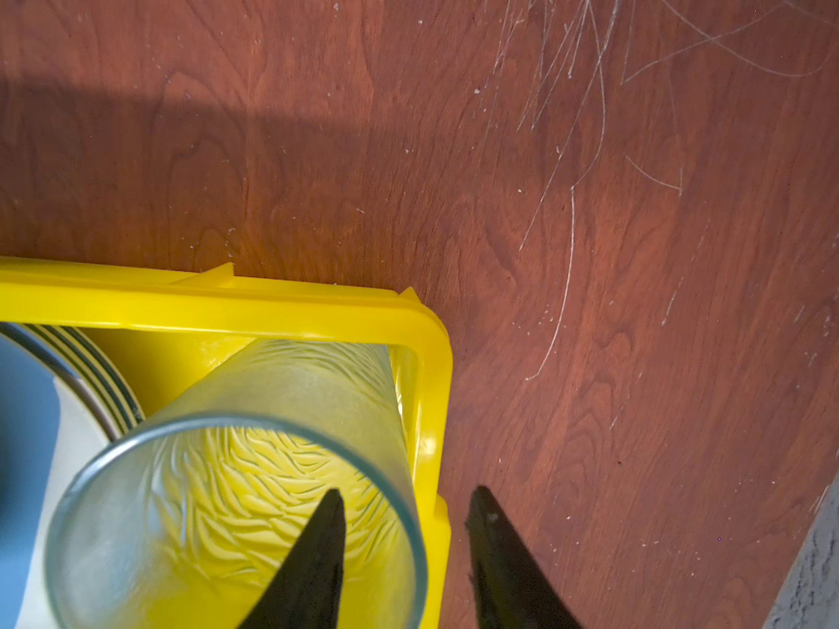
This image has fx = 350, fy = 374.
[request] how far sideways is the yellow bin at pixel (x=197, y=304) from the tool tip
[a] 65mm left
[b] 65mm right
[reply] [a] 65mm left
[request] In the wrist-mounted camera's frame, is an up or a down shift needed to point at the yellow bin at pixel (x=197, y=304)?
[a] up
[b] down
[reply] [a] up
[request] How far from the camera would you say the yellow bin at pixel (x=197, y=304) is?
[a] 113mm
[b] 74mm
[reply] [a] 113mm
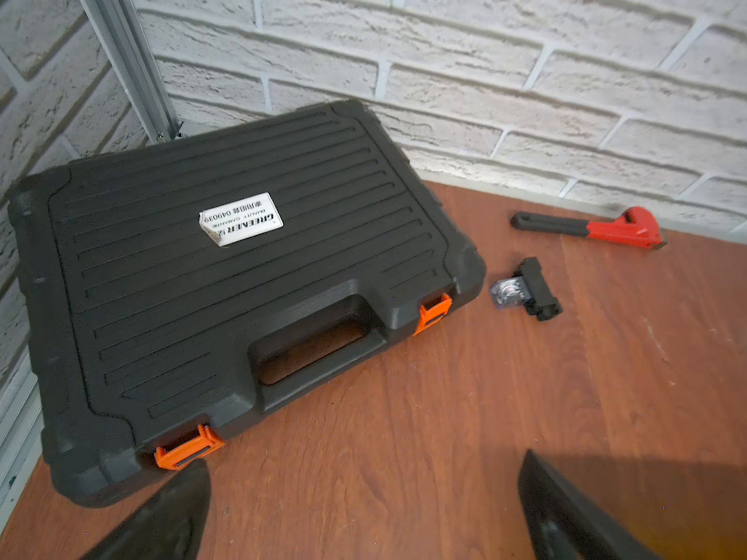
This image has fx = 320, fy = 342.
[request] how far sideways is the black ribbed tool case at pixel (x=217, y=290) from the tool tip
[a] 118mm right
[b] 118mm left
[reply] [b] 118mm left
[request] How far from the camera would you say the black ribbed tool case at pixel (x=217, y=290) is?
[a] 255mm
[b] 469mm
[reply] [a] 255mm
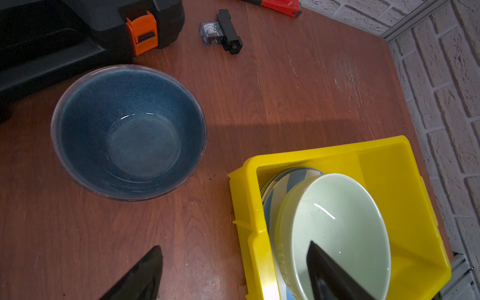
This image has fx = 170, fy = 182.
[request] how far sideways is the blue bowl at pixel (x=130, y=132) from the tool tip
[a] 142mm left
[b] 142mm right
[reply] [a] 142mm left
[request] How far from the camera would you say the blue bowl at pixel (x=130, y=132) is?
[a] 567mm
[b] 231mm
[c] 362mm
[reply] [b] 231mm
